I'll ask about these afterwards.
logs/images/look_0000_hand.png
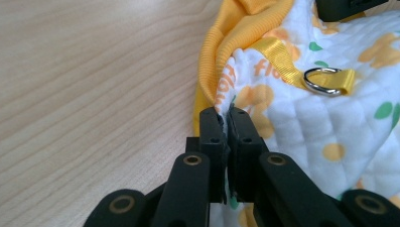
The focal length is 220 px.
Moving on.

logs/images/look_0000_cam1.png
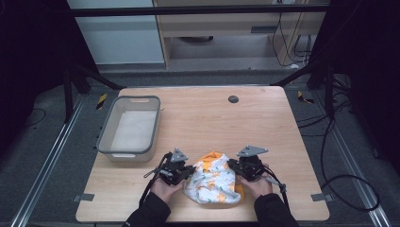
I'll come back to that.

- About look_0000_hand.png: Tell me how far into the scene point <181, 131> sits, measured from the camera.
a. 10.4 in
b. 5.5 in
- b.
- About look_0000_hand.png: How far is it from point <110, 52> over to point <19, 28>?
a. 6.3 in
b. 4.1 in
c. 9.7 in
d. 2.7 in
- d.
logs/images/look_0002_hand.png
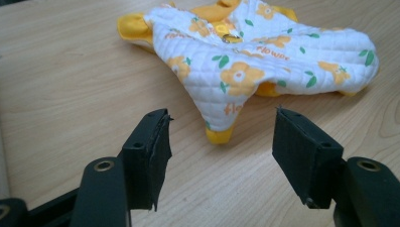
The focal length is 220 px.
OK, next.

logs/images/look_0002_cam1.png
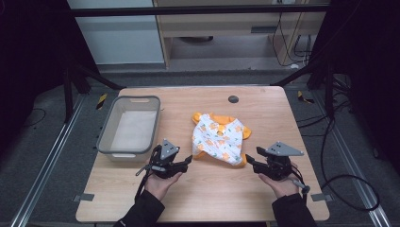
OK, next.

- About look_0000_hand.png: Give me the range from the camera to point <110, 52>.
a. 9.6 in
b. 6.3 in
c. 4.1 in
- b.
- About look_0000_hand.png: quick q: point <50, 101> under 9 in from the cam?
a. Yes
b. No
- a.
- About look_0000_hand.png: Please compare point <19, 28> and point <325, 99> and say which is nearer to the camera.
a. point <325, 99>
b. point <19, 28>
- a.
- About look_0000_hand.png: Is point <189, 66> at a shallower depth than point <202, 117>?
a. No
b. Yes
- a.
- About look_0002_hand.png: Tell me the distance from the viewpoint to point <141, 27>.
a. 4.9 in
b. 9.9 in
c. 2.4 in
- b.
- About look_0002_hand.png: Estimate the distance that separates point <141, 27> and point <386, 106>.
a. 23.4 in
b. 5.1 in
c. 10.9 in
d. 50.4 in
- c.
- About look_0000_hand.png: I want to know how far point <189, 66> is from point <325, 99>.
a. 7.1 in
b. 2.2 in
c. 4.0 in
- c.
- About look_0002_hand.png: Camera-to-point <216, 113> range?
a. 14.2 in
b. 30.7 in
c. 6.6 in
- c.
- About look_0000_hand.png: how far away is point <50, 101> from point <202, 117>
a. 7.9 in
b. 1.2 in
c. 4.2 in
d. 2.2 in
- c.
